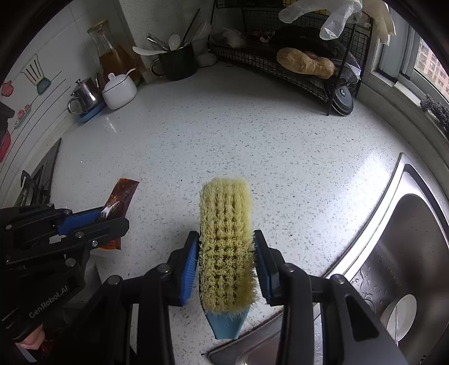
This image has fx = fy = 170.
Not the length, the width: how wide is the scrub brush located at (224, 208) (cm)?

That'd be about 3.3 cm.

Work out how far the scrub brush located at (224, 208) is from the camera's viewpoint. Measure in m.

Its depth is about 0.110 m.

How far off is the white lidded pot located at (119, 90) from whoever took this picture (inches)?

Somewhere near 11.8 in.

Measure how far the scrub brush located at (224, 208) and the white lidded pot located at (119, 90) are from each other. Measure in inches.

roughly 16.0 in

